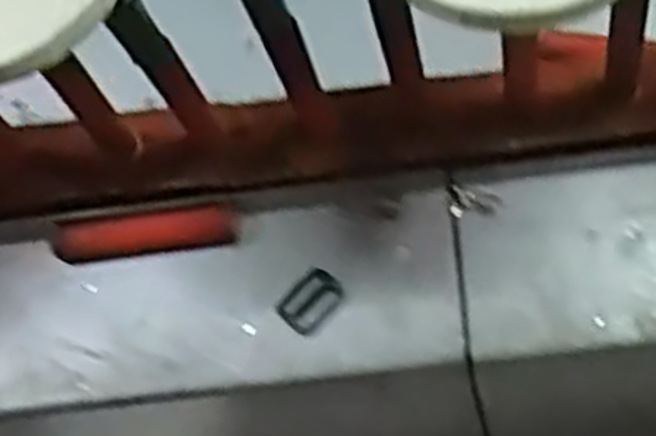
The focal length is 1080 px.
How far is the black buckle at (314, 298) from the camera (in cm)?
52.8
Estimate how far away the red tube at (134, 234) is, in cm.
53.9
